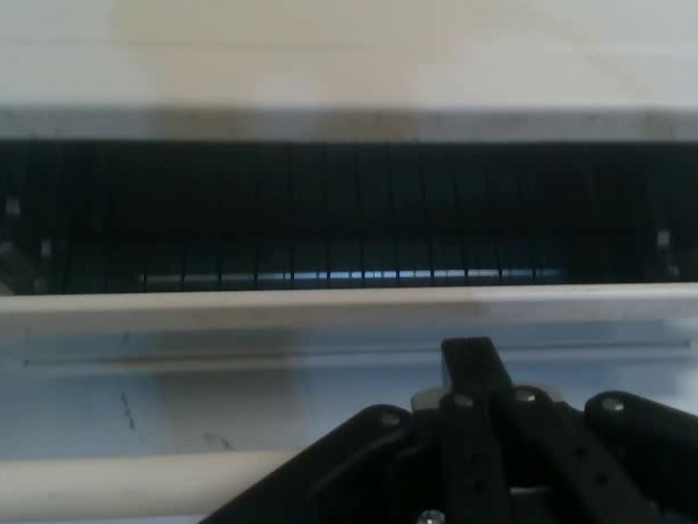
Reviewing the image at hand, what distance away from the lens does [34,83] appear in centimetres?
19.1

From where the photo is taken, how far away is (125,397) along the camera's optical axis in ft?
1.44

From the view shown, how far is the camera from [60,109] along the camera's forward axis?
0.625 ft

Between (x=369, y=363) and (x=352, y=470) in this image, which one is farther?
(x=369, y=363)

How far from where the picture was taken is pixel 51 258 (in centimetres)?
39.7

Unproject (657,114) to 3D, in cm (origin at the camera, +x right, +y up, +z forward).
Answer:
(9.2, 4.4, 20.6)

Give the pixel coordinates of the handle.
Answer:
(96,484)

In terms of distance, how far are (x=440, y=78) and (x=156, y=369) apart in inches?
12.24

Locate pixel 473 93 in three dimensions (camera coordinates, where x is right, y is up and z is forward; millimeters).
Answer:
(36, 49, 201)

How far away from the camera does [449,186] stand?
0.51 metres

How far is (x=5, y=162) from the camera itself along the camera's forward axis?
0.33m

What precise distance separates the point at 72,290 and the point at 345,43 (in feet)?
0.94

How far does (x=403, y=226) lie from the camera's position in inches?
19.40

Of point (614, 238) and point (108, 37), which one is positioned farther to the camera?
point (614, 238)

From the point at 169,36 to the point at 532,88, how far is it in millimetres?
107

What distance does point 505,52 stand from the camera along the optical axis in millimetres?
207

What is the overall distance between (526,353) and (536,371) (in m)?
0.01

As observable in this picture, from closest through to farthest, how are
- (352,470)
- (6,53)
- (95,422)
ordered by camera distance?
(352,470), (6,53), (95,422)
